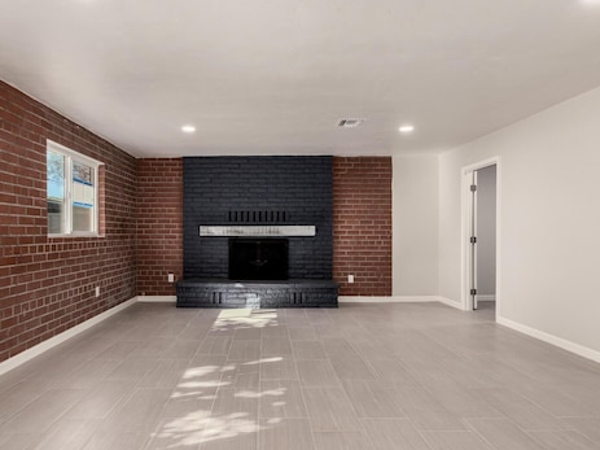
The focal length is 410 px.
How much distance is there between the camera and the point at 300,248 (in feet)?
22.5

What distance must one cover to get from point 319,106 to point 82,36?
90.0 inches

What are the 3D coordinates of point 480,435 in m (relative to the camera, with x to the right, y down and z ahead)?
(1.01, 1.19, 2.37)

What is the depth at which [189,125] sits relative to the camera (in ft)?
15.7

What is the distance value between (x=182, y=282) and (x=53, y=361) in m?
2.82

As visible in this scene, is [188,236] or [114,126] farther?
[188,236]

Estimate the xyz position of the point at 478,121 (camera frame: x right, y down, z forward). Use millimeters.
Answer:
(2056, -1199, 4929)

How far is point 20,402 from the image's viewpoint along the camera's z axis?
2.60m

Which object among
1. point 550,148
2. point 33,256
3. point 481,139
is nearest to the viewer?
point 33,256

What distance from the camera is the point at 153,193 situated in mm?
6764

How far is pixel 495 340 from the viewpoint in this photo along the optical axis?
14.8 feet

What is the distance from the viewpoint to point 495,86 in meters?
3.72

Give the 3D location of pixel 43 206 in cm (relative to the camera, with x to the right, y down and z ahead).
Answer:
(-256, -18, 387)

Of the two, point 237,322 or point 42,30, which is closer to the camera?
point 42,30

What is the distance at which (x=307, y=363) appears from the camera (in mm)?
3574

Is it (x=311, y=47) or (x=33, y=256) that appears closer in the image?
(x=311, y=47)

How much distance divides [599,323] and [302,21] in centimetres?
361

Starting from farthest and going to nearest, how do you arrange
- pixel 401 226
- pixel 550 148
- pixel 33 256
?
pixel 401 226, pixel 550 148, pixel 33 256

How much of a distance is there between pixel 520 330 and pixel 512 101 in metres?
2.57

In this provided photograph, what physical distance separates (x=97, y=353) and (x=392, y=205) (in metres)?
5.04

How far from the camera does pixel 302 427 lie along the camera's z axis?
2380 millimetres

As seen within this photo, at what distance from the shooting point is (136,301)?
6.57 m

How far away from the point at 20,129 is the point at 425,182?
586 centimetres
